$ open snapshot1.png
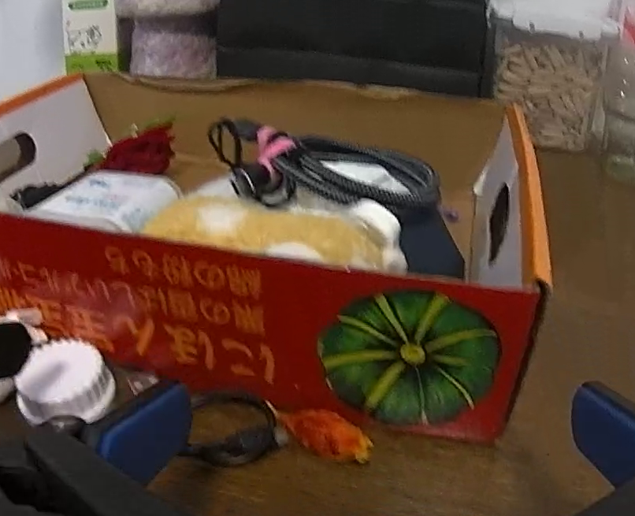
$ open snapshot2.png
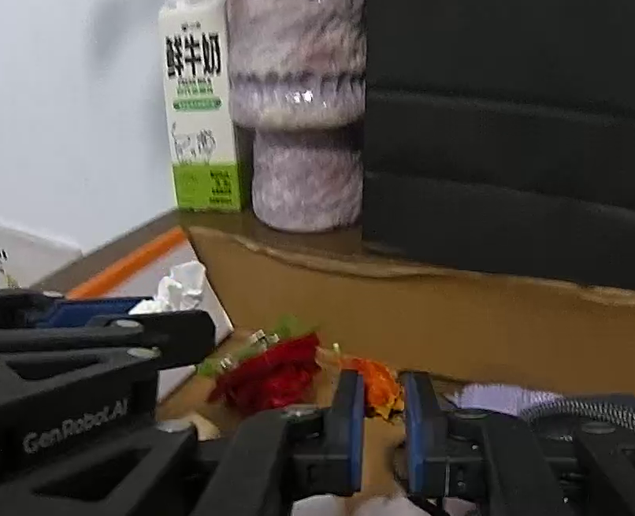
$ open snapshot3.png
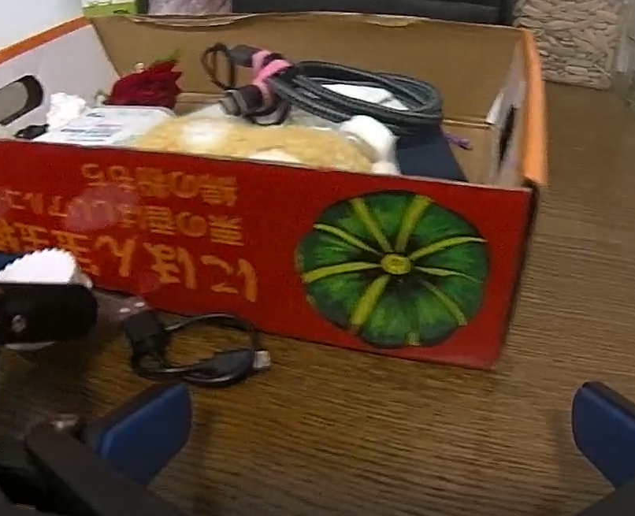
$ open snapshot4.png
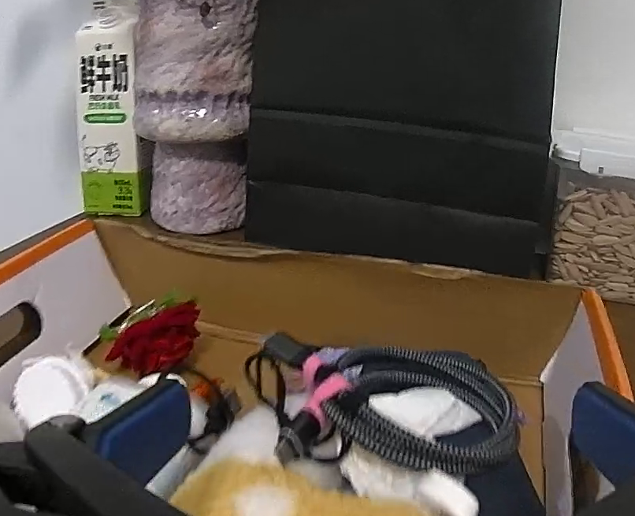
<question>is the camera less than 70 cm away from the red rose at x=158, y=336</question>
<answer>yep</answer>
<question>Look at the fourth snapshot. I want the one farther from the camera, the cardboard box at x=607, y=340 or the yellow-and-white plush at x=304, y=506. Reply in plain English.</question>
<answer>Seen from the camera, of the cardboard box at x=607, y=340 and the yellow-and-white plush at x=304, y=506 the further one is the cardboard box.</answer>
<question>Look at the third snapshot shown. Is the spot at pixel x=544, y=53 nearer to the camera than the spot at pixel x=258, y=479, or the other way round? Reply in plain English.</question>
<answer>Between the spot at pixel x=258, y=479 and the spot at pixel x=544, y=53, the one more in the foreground is the spot at pixel x=258, y=479.</answer>
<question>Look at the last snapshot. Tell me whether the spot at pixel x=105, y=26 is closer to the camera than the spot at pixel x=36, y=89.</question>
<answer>yep</answer>
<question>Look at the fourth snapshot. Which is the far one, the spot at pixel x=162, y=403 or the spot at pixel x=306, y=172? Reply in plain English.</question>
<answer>Between the spot at pixel x=162, y=403 and the spot at pixel x=306, y=172, the one lying at greater depth is the spot at pixel x=306, y=172.</answer>
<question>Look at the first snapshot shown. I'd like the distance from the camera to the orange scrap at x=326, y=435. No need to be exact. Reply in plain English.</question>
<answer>The picture puts the orange scrap at x=326, y=435 at a depth of 20 cm.</answer>
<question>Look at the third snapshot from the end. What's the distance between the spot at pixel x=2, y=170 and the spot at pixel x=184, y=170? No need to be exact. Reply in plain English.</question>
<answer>A straight line from the spot at pixel x=2, y=170 to the spot at pixel x=184, y=170 would be 61 cm long.</answer>
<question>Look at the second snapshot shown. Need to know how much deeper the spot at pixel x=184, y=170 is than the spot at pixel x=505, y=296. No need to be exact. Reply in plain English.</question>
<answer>Along the viewing axis, the spot at pixel x=184, y=170 lies beyond the spot at pixel x=505, y=296 by 30 cm.</answer>
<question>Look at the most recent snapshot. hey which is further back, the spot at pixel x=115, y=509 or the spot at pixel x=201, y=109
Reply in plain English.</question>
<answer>Between the spot at pixel x=201, y=109 and the spot at pixel x=115, y=509, the one that lies farther from the camera is the spot at pixel x=201, y=109.</answer>
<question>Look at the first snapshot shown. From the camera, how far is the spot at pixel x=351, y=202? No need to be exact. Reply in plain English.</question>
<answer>The picture puts the spot at pixel x=351, y=202 at a depth of 25 cm.</answer>
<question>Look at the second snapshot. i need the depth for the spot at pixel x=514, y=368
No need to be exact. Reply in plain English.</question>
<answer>The distance from the camera to the spot at pixel x=514, y=368 is 28 cm.</answer>
